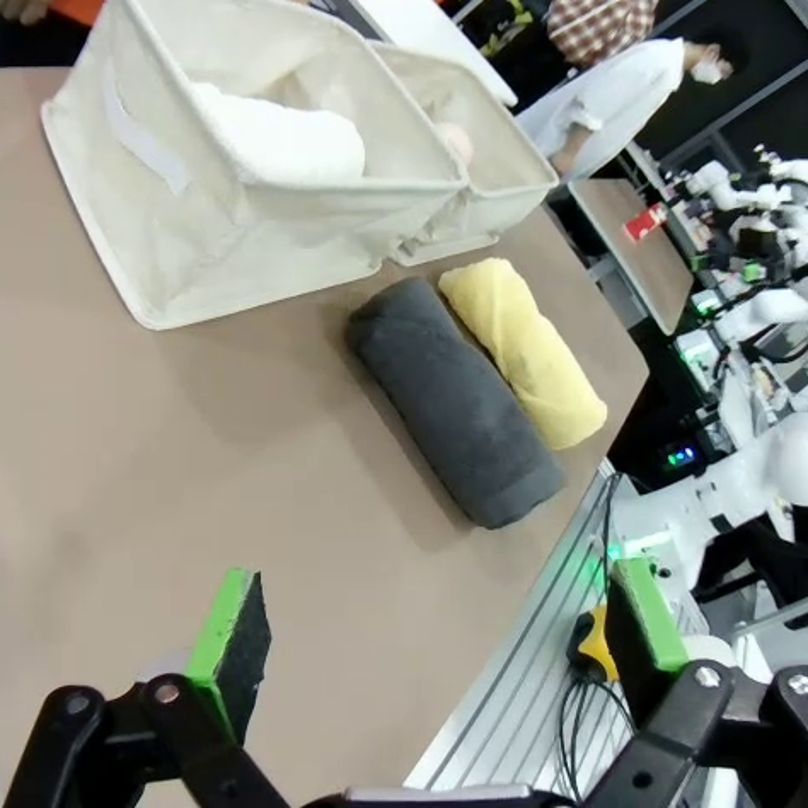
In this image, is the dark grey towel at pixel column 466, row 420 narrower than 4.8 cm?
no
distance from camera to the dark grey towel at pixel column 466, row 420 (cm)? Round it. Use a full sentence.
The camera is separated from the dark grey towel at pixel column 466, row 420 by 47 cm.
For this image, determine the depth of the yellow towel at pixel column 488, row 295. (Unit: cm) Round it. Use a full sentence.
Relative to the camera, the yellow towel at pixel column 488, row 295 sits at a depth of 62 cm.
How far do you reckon the dark grey towel at pixel column 466, row 420 is from the yellow towel at pixel column 488, row 295 (cm)? Round it. Use a full sentence.
Measured in 3D, the distance from the dark grey towel at pixel column 466, row 420 to the yellow towel at pixel column 488, row 295 is 20 cm.
How long is the dark grey towel at pixel column 466, row 420 please (cm)? Round it. Use a full sentence.
In real life, the dark grey towel at pixel column 466, row 420 is about 20 cm long.
